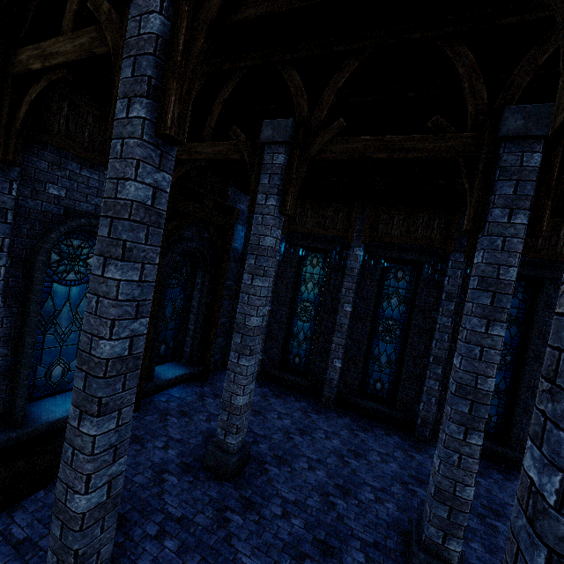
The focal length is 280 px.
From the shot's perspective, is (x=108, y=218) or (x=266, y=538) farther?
(x=266, y=538)

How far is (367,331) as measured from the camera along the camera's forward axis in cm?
950

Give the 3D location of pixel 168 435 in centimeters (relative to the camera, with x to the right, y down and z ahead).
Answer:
(-272, 370, 678)

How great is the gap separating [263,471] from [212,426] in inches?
78.4

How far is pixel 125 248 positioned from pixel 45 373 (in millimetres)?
5342

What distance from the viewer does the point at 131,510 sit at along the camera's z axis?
4.70 m

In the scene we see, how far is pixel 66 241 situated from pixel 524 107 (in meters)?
8.45

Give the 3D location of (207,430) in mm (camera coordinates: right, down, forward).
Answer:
(-1915, 3820, 7254)

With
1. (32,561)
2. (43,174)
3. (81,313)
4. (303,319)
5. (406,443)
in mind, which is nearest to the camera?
(32,561)

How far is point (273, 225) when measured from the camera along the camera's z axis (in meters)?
5.62

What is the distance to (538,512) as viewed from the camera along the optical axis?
5.18 feet

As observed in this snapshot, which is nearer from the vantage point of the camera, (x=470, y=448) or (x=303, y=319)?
(x=470, y=448)

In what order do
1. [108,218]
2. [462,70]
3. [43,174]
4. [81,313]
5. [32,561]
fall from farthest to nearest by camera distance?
[81,313]
[43,174]
[462,70]
[32,561]
[108,218]

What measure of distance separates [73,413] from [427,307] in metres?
9.02

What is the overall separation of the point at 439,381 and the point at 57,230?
10249 millimetres

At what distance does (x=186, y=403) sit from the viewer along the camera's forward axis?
27.6 ft

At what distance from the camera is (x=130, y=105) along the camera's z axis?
2836mm

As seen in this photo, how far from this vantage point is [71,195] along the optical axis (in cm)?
562

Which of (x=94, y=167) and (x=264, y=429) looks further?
(x=264, y=429)

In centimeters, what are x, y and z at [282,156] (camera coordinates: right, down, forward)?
(1, -246, 553)

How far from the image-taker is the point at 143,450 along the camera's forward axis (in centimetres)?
613

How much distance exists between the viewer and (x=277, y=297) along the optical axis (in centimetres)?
1101

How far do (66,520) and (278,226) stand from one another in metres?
5.12
